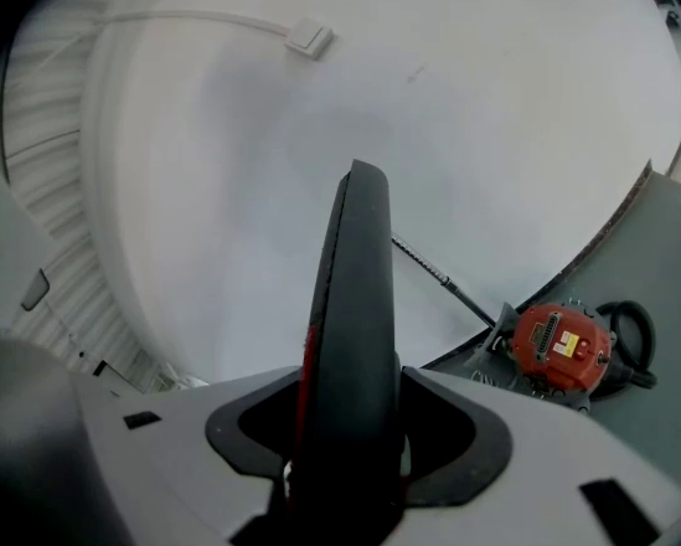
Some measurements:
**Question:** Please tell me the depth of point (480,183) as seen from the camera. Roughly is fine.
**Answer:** Approx. 44 cm

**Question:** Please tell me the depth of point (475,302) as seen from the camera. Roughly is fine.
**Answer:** Approx. 70 cm

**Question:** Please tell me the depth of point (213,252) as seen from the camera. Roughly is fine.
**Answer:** Approx. 71 cm

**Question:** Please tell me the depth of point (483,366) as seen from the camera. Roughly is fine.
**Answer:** Approx. 50 cm

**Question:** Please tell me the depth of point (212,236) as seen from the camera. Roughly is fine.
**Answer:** Approx. 66 cm

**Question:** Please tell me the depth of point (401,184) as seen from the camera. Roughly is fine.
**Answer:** Approx. 49 cm

